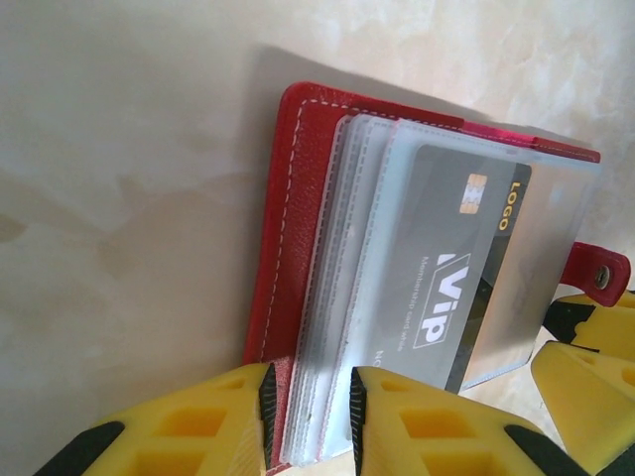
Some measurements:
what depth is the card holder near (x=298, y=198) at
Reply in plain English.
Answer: Depth: 8.2 centimeters.
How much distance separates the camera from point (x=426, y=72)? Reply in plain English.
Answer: Close to 10.2 centimeters.
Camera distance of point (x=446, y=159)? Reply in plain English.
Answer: It's about 9.5 centimeters away.
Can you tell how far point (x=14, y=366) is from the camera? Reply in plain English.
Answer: It's about 7.0 centimeters away.
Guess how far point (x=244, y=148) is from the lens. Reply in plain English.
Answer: Approximately 8.1 centimeters.
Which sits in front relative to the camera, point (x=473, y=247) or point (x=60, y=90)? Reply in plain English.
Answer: Point (x=60, y=90) is closest.
